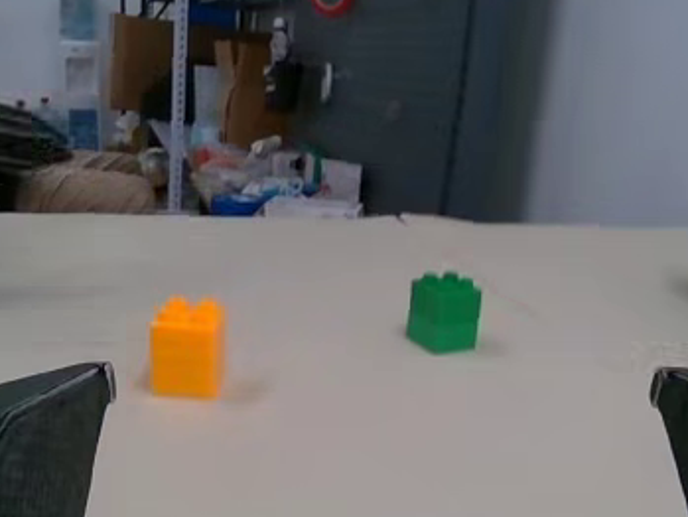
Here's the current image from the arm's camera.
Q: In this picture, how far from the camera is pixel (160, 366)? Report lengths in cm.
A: 35.7
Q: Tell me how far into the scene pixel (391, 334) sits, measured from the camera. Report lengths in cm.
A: 47.1
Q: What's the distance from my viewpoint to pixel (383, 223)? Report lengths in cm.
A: 76.1
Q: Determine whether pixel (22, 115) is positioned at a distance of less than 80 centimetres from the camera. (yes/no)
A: Yes
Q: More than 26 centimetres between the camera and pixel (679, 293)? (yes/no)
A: Yes
